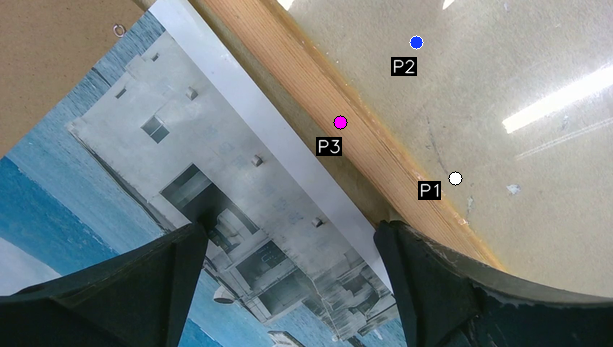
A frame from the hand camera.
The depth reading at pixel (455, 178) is 5.8 inches.
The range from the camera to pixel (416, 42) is 5.1 inches.
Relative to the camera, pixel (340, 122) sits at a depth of 5.2 inches.
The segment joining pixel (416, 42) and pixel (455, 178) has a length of 2.5 inches.
